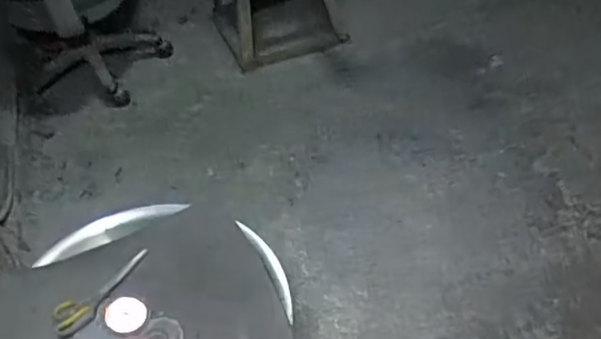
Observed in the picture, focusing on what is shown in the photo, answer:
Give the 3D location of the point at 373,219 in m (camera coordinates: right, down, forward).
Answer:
(0.177, 0.124, 1.445)

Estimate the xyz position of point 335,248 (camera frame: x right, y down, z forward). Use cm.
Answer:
(8.2, 18.9, 139.5)

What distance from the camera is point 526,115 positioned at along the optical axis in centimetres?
162.7

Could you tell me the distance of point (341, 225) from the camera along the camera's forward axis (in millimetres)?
1436

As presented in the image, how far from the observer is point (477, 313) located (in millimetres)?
1269

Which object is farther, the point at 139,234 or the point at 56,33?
the point at 56,33

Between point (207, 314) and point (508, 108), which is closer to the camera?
point (207, 314)

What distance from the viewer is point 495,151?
1563 mm

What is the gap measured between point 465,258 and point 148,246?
75.3 centimetres

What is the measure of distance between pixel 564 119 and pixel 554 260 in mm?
454

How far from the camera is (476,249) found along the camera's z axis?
4.511ft

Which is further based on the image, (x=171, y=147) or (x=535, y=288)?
(x=171, y=147)

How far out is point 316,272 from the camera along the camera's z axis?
135.5 centimetres

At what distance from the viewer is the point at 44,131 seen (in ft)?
5.478

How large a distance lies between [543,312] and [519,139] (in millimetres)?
499

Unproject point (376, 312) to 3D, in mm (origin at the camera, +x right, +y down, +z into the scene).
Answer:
(166, 314, 1290)

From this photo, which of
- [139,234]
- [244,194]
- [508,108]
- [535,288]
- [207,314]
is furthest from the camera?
[508,108]

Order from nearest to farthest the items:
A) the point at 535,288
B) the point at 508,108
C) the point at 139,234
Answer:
the point at 139,234
the point at 535,288
the point at 508,108

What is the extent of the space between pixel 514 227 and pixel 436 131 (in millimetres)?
346

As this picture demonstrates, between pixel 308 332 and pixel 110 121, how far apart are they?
85.2 centimetres

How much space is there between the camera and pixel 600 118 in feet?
5.334

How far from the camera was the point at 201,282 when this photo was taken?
0.924 m

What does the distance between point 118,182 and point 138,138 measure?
18.9cm
